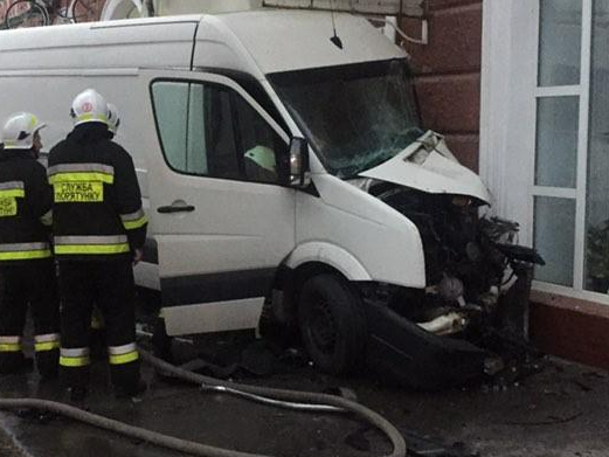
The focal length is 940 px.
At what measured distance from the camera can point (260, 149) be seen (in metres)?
6.16

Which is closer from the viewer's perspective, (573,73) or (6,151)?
(6,151)

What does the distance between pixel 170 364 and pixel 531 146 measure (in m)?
3.10

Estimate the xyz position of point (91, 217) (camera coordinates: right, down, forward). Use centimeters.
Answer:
(-124, -6, 536)

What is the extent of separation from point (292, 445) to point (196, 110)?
2.55 metres

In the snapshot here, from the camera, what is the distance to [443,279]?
5777 mm

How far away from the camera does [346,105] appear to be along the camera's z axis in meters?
6.42

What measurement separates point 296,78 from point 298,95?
0.13 metres

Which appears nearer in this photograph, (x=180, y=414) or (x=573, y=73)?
(x=180, y=414)

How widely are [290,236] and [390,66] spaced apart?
164 centimetres

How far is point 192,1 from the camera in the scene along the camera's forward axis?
30.7 feet

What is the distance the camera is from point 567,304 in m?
6.71

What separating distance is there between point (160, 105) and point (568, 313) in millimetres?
3148

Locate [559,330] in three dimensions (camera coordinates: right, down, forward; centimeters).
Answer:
(173, 69, 669)

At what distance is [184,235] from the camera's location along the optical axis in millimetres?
6318

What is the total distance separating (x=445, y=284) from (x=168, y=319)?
181cm

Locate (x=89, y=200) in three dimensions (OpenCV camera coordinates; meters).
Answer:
(-1.25, -0.16, 5.35)

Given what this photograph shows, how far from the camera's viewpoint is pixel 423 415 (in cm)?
549

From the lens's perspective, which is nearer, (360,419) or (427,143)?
(360,419)

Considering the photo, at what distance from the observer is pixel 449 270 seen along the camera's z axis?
581cm

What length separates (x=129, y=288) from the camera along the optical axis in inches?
219
